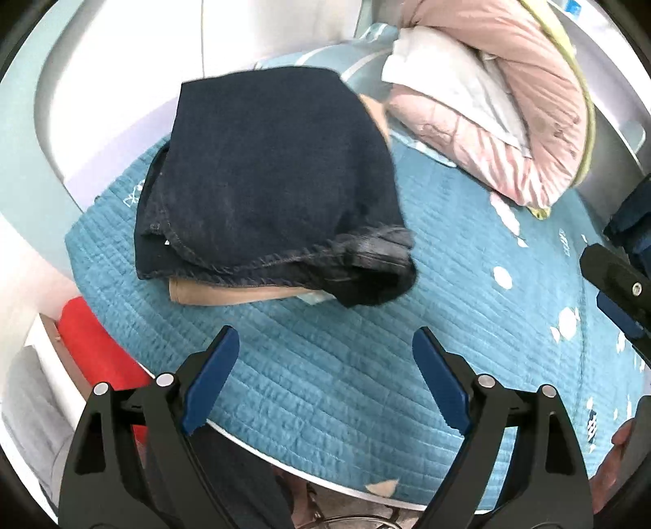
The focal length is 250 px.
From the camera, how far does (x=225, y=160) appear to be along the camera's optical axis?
0.228 metres

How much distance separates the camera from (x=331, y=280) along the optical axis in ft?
0.762

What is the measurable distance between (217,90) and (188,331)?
0.297 meters

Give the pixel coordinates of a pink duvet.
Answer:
(553,115)

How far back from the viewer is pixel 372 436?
20.1cm

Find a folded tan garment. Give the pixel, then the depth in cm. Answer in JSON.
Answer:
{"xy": [220, 294], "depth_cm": 22.5}

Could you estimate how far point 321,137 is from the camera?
0.230 m

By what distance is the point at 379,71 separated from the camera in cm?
44.8

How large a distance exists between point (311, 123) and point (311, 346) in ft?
0.760

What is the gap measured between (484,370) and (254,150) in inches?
14.82

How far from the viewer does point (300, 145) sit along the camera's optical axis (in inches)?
8.95

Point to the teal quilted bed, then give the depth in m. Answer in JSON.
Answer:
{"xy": [366, 350], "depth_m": 0.245}

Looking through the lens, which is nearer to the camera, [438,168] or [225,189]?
[225,189]

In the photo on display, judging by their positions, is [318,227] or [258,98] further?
[258,98]

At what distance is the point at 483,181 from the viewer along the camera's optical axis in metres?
0.425

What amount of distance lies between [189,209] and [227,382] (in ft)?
0.570

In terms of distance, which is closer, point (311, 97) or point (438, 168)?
point (311, 97)

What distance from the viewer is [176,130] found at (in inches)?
9.29

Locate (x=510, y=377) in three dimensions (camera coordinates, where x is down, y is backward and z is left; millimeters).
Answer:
(162, -248, -257)

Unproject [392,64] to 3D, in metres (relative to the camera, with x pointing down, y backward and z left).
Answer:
(-0.358, -0.334, -0.121)
